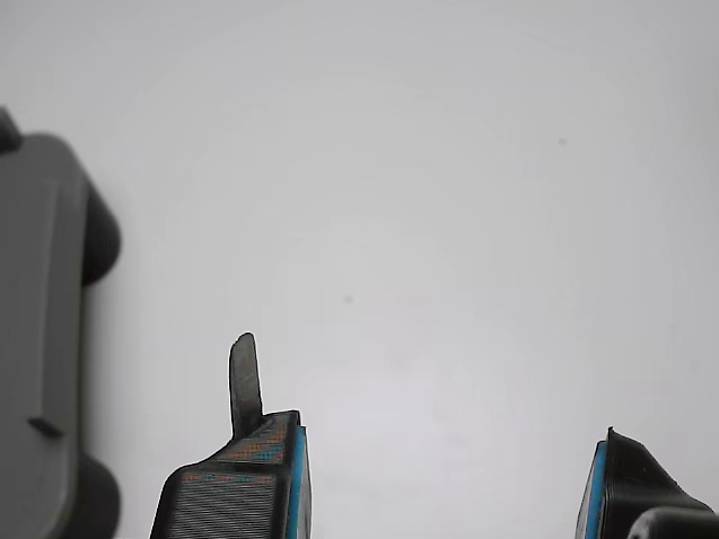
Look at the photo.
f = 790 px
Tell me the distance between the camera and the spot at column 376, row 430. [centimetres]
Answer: 28.6 centimeters
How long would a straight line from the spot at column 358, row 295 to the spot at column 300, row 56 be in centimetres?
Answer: 13.0 centimeters
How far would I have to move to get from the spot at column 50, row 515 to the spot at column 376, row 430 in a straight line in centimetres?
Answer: 12.7 centimeters
